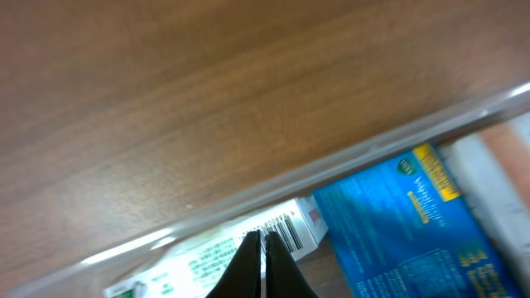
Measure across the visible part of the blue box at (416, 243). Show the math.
Physical size: about 7.6 cm
Opposite edges: (345, 274), (473, 219)
Apparent size = sqrt((473 - 345)^2 + (274 - 219)^2) = 139 px
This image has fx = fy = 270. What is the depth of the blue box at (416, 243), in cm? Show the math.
Depth = focal length * physical size / apparent size = 270 * 7.6 / 139 = 14.8 cm
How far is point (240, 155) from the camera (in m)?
0.207
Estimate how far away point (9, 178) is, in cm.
22.4
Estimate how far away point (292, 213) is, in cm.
15.3
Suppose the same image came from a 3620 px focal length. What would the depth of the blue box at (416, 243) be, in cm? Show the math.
Depth = focal length * physical size / apparent size = 3620 * 7.6 / 139 = 197.9 cm
